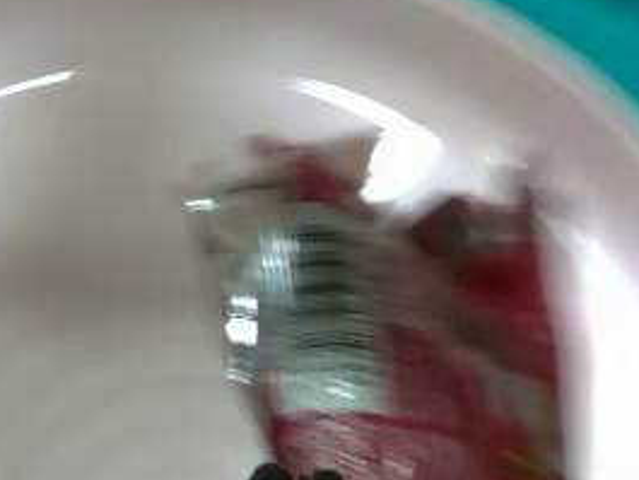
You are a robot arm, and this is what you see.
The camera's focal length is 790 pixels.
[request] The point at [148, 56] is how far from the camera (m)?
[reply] 0.113 m
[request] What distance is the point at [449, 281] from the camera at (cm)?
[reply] 12.5 cm
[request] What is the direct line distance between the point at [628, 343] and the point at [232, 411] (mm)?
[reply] 66 mm
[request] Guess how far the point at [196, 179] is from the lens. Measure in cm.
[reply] 11.8 cm
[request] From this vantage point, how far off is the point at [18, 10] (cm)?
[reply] 10.6 cm
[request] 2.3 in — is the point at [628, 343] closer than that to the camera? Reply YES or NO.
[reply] NO
